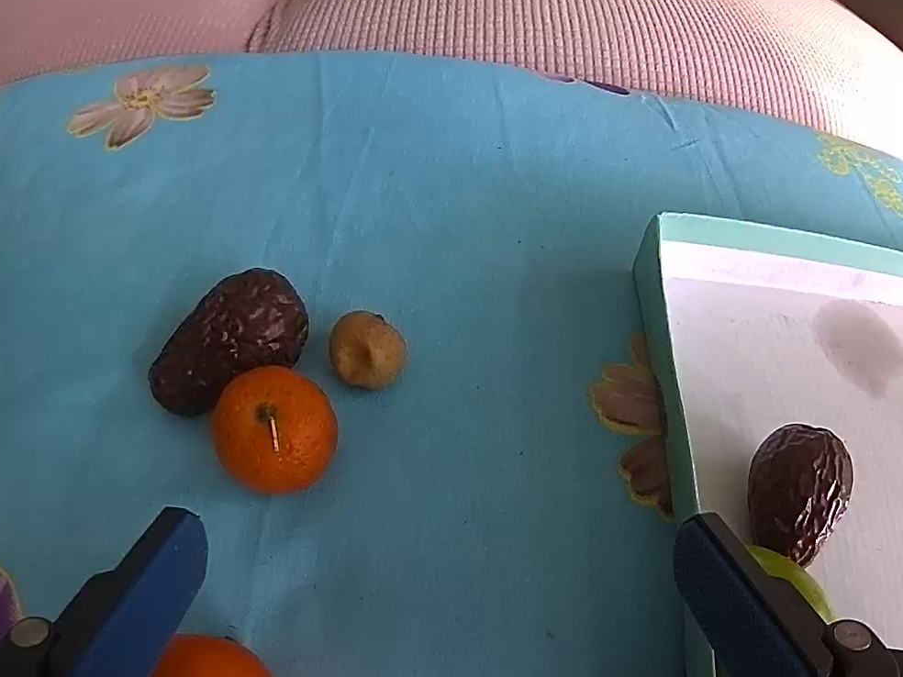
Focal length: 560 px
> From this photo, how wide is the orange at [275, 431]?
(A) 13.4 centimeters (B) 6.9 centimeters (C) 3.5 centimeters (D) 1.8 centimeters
C
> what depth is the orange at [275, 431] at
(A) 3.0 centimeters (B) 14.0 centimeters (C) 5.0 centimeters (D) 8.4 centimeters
B
